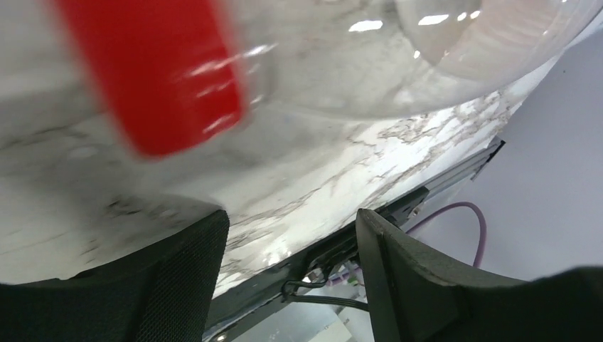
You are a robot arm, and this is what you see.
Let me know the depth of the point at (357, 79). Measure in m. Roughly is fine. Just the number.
0.14
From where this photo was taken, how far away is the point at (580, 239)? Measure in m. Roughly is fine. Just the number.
0.45
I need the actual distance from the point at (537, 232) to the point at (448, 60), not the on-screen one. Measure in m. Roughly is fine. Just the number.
0.45
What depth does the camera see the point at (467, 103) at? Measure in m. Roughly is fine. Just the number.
0.27
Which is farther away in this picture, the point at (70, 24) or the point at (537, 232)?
point at (537, 232)
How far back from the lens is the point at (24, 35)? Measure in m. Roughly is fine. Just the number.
0.06
